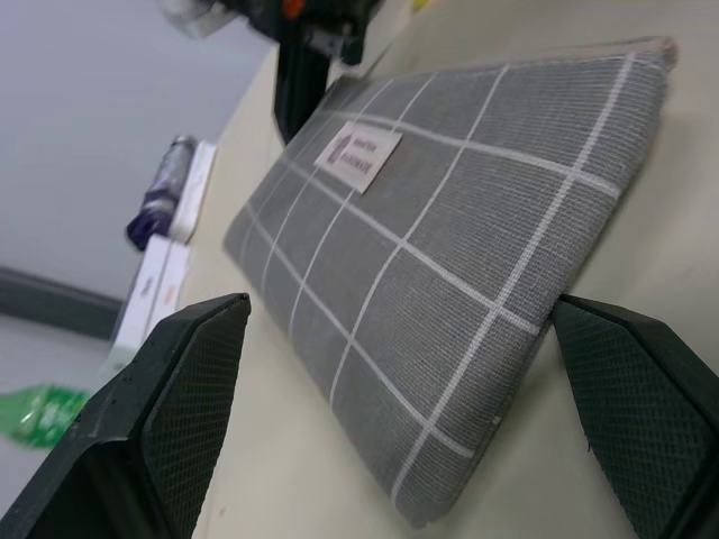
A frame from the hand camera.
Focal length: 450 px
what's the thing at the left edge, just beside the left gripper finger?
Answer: It looks like part of a shiny green plastic bottle.
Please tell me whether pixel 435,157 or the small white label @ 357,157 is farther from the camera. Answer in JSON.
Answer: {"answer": "small white label @ 357,157"}
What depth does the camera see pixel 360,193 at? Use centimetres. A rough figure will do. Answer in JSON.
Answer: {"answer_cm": 16}
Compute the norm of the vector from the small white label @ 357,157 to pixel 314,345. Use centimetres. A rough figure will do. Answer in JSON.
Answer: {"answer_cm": 7}
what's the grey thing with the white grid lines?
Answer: a checked fabric item, maybe a pouch or case
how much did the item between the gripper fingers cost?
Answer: Can't tell what it cost, since no price is readable in the photo.
